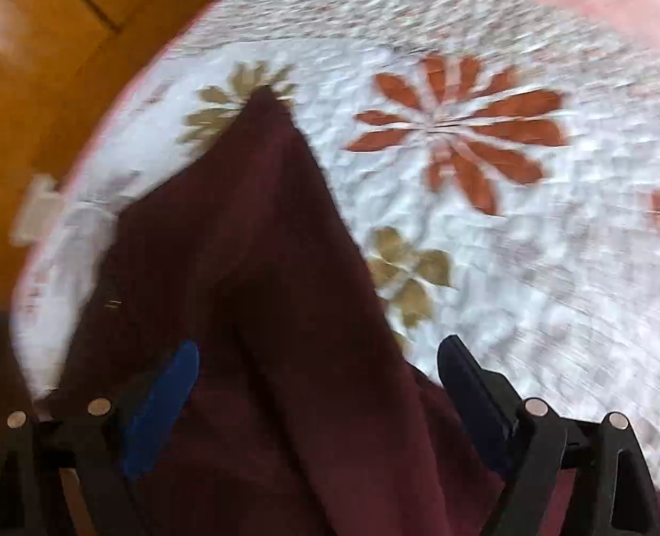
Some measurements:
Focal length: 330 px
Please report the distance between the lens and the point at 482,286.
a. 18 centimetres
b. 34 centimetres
a. 18 centimetres
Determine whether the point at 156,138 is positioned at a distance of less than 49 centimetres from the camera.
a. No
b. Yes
b. Yes
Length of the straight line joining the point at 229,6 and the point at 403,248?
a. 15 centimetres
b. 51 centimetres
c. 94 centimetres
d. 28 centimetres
b. 51 centimetres
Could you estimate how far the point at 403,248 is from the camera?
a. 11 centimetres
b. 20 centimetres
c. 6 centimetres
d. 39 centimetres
b. 20 centimetres
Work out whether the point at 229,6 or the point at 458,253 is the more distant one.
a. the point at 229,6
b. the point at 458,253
a. the point at 229,6
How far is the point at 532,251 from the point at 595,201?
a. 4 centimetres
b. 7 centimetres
b. 7 centimetres
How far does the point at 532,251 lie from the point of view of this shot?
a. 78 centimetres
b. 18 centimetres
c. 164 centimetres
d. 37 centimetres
b. 18 centimetres
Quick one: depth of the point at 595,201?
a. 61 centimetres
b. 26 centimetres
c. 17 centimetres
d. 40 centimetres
c. 17 centimetres
